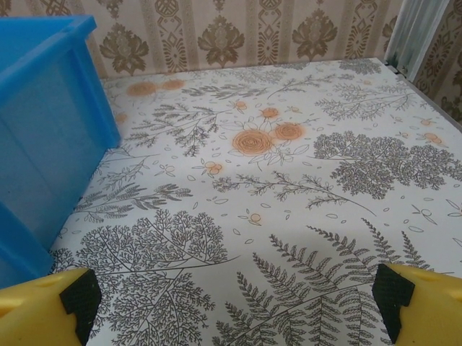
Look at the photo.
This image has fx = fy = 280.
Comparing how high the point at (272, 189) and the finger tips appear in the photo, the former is higher.
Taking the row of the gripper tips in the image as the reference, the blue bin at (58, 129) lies above it.
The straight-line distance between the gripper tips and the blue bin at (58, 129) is 18 centimeters.
